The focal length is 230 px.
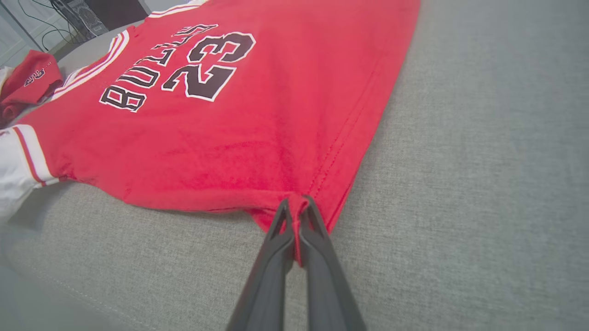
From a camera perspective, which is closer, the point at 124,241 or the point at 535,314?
the point at 535,314

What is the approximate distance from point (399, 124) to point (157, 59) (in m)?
0.27

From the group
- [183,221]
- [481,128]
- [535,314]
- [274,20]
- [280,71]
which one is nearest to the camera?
[535,314]

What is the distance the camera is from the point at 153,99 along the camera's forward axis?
0.22 metres

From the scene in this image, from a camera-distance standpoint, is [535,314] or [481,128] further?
[481,128]

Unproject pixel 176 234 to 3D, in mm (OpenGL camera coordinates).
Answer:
(-82, -35, -156)

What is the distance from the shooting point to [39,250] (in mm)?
199

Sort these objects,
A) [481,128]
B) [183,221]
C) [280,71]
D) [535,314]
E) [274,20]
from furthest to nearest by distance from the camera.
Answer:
[274,20], [280,71], [183,221], [481,128], [535,314]

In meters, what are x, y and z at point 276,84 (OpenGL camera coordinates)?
(-0.014, 0.078, -0.179)

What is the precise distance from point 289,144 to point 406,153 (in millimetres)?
72

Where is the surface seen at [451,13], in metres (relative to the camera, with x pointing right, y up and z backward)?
(0.132, 0.142, -0.183)

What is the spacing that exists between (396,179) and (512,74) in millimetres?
107

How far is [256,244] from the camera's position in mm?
138

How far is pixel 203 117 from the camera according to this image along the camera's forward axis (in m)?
0.18

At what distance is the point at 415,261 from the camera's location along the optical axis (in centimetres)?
11.2

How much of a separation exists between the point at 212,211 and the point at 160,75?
0.591 ft

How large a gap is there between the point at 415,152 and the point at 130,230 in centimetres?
20.5

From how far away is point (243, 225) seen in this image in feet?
0.47

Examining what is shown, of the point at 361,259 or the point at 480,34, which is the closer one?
the point at 361,259

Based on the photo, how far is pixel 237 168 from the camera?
15.3cm

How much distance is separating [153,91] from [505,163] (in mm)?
288

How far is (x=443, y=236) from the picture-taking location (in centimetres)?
11.3

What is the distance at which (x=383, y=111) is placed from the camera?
5.88 inches
